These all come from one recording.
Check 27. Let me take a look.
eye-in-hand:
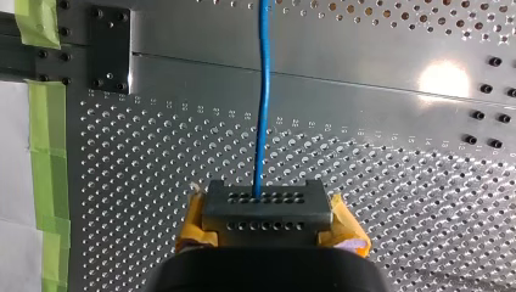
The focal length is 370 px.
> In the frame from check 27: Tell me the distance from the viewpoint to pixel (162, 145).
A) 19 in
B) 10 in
A)
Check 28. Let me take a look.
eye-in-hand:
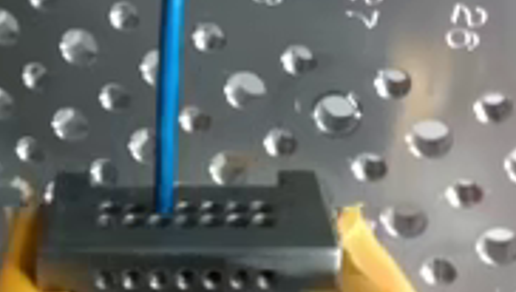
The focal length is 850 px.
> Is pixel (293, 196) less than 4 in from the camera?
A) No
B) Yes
A)
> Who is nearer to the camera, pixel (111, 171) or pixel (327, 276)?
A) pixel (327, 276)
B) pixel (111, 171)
A)
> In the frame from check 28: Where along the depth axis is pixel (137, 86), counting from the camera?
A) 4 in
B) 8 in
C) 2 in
B)
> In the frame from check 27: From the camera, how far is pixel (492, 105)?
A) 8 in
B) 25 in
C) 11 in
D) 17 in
D)
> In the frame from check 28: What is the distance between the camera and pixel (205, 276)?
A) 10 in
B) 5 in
B)
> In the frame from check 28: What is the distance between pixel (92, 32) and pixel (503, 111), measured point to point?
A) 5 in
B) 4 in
B)
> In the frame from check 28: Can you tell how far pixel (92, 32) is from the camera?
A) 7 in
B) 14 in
A)
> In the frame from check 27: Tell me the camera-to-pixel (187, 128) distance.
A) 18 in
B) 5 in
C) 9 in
A)
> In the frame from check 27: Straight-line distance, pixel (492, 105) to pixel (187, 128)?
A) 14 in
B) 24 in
A)
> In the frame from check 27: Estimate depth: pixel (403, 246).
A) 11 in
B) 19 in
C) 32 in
B)
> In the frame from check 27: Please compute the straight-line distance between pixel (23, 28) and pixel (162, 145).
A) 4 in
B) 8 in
B)
